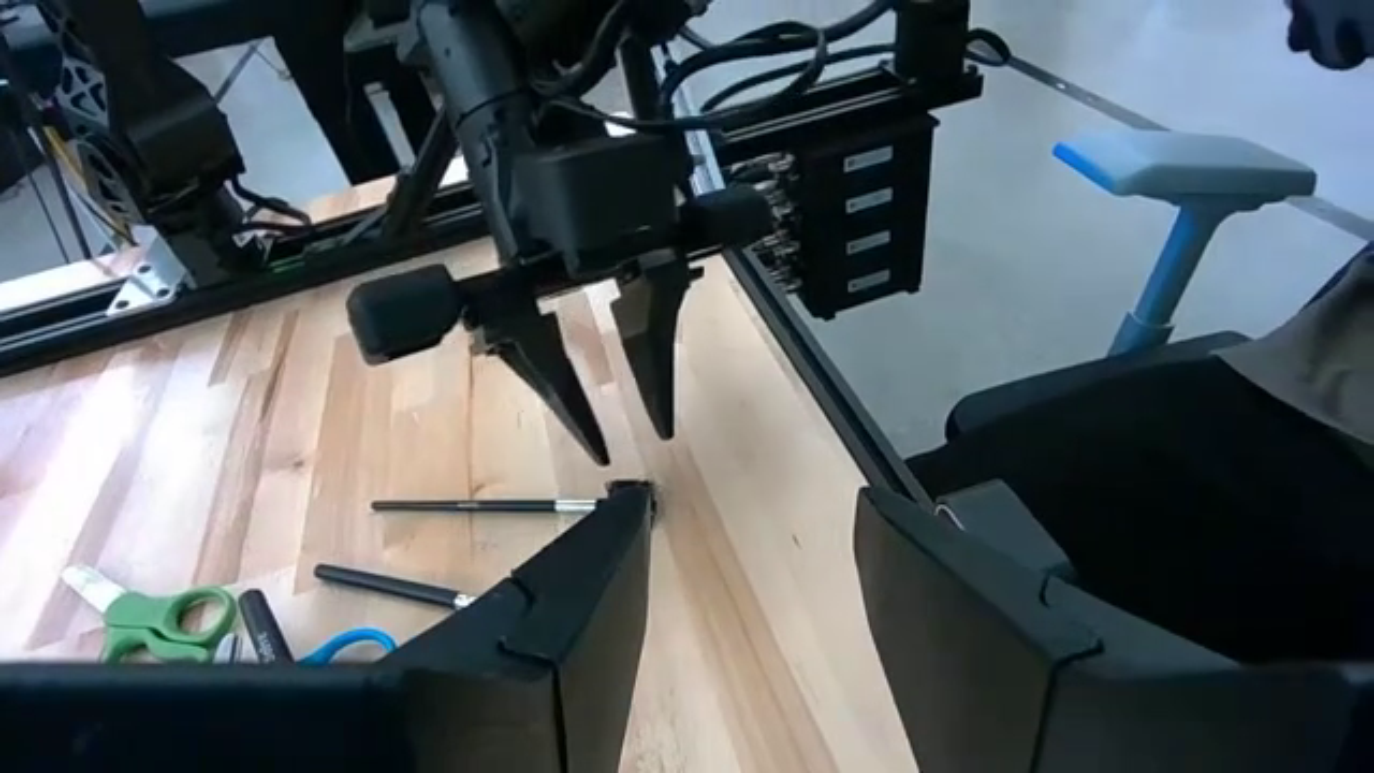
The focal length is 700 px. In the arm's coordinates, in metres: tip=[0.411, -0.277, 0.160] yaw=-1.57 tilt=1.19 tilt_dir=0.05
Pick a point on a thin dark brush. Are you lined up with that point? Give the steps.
Thin dark brush: at (484, 509)
Spot straight below the gripper: below the picture
Offset right in the picture ≈ -0.141 m
Offset up in the picture ≈ 0.150 m
Picture right, in the arm's axes = (cos(yaw), sin(yaw)) = (cos(-1.57), sin(-1.57)) = (0.001, -1.000)
Picture up, in the arm's axes = (-sin(yaw), cos(yaw)) = (1.000, 0.001)
Move = offset right × picture right + offset up × picture up = -0.141 × (0.001, -1.000) + 0.150 × (1.000, 0.001) = (0.150, 0.141) m
New position = tip + move = (0.411, -0.277) + (0.150, 0.141) = (0.561, -0.136) m
Length of the move = √(0.150² + 0.141²) = 0.206 m
Lined up (within 0.02 m)? 0.206 ≥ 0.02, so no
